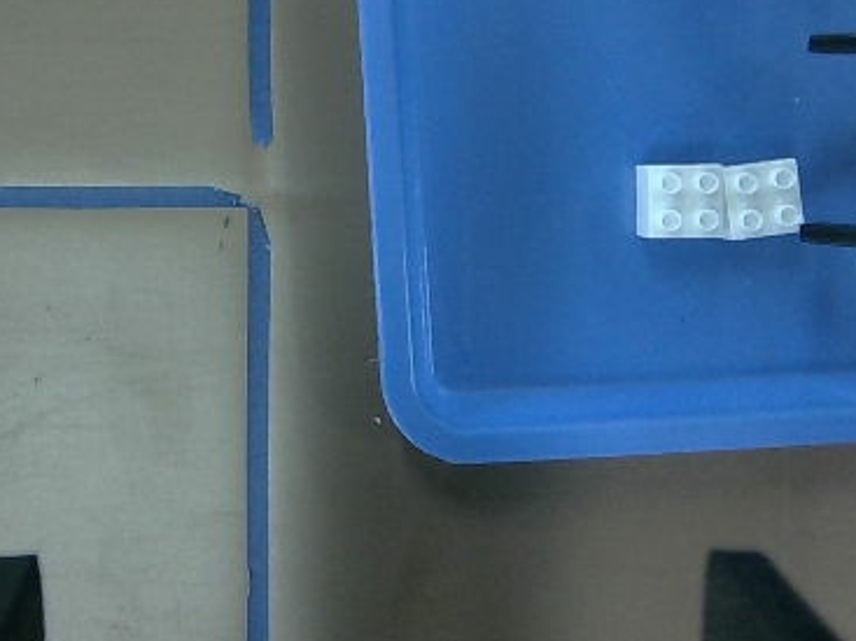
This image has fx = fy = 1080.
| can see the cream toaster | no |
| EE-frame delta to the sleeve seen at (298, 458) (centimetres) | not in view |
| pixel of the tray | (383, 196) |
